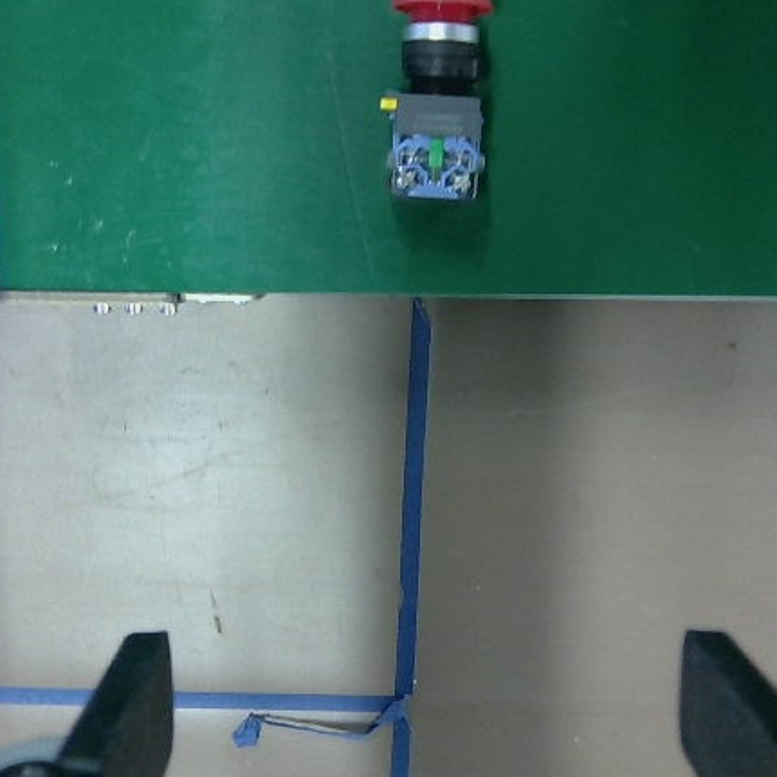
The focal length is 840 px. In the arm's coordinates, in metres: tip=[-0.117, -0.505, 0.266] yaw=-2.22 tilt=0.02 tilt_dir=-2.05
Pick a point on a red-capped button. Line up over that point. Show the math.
Red-capped button: at (426, 2)
Where the gripper would land: (386, 400)
Offset right in the image ≈ 0.017 m
Offset up in the image ≈ 0.173 m
Image right, in the arm's axes = (cos(yaw), sin(yaw)) = (cos(-2.22), sin(-2.22)) = (-0.605, -0.797)
Image up, in the arm's axes = (-sin(yaw), cos(yaw)) = (0.797, -0.605)
Move = offset right * image right + offset up * image up = 0.017 * (-0.605, -0.797) + 0.173 * (0.797, -0.605) = (0.128, -0.118) m
Target = tip + move = (-0.117, -0.505) + (0.128, -0.118) = (0.011, -0.623) m
Distance to move = sqrt(0.128^2 + (-0.118)^2) = 0.174 m
Lined up before moving (within 0.02 m)? 0.174 >= 0.02, so no
